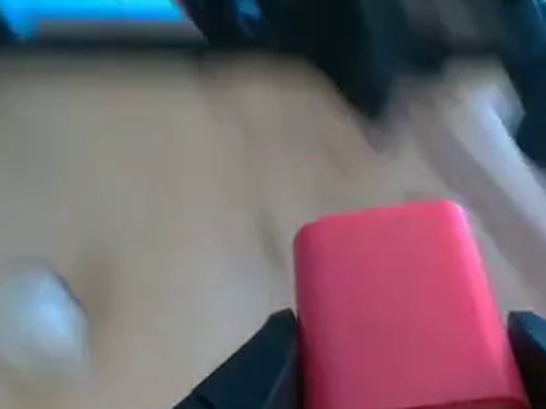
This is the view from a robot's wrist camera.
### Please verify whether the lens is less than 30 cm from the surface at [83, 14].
Nope.

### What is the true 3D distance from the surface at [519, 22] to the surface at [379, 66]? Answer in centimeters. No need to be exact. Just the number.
8

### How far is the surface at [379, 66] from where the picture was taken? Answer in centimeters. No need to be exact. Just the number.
17

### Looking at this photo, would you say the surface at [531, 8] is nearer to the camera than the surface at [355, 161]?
Yep.

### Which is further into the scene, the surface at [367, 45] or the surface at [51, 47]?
surface at [51, 47]

